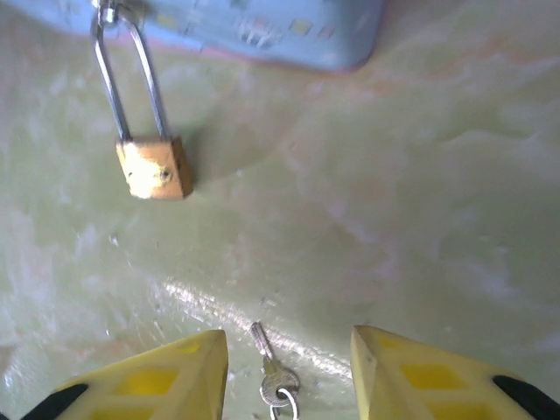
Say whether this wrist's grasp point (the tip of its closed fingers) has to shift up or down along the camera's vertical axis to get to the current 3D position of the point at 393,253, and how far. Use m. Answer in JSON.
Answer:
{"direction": "up", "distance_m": 0.020}

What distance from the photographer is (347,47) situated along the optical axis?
117 millimetres

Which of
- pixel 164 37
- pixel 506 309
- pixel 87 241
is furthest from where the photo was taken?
pixel 87 241

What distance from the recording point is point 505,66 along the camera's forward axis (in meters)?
0.12

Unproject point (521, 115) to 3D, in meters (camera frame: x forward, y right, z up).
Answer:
(0.118, 0.084, 0.033)

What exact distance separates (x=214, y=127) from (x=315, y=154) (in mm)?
48

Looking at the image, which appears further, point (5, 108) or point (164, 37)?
point (5, 108)

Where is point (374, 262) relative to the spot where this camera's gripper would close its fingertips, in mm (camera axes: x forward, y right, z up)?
(38, 34, 16)

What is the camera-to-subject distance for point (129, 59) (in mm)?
167

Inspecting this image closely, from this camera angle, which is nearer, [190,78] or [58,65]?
[190,78]

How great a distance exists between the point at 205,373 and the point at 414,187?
0.10 metres

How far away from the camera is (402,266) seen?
0.13 metres

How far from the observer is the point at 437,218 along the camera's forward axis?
0.410 ft

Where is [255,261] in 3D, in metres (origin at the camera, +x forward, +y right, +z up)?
(0.146, -0.012, -0.022)

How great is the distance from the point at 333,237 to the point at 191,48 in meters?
0.11

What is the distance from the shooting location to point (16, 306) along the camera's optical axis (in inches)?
7.32

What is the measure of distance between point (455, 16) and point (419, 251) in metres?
0.09

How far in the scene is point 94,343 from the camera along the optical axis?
169mm

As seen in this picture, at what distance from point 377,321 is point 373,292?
1.1cm

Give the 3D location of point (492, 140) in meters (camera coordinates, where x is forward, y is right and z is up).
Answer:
(0.120, 0.075, 0.025)

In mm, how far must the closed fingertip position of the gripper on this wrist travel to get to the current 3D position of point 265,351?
56

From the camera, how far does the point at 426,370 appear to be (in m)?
0.07

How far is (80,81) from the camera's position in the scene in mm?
176

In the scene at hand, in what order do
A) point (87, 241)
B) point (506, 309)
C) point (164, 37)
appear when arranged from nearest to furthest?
point (506, 309) → point (164, 37) → point (87, 241)

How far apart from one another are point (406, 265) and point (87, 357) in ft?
0.53

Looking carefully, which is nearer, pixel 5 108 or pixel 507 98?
pixel 507 98

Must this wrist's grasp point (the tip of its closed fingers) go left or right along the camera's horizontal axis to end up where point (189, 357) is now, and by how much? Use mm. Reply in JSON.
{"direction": "left", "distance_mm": 22}
